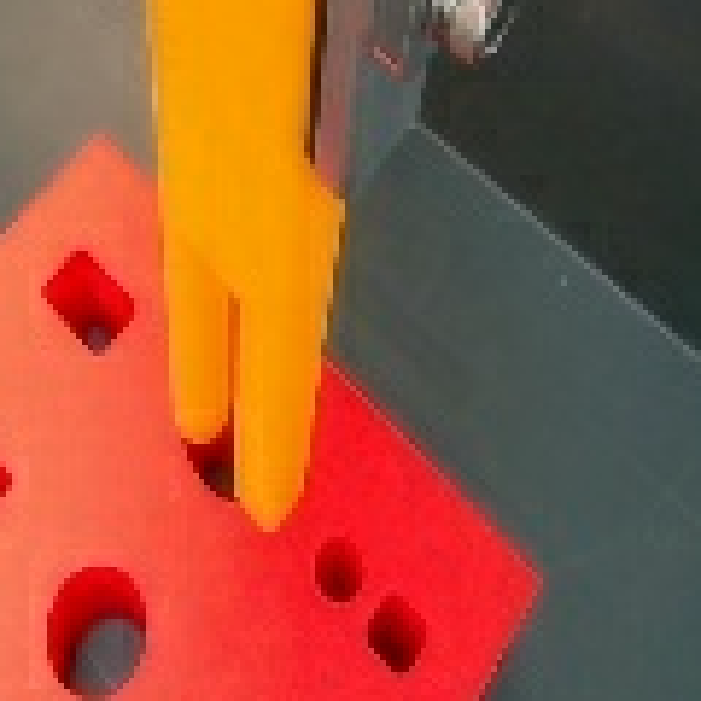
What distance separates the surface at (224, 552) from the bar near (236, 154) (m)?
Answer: 0.205
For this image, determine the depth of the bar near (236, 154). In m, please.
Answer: 0.149
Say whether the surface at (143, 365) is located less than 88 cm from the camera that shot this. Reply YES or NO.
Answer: YES
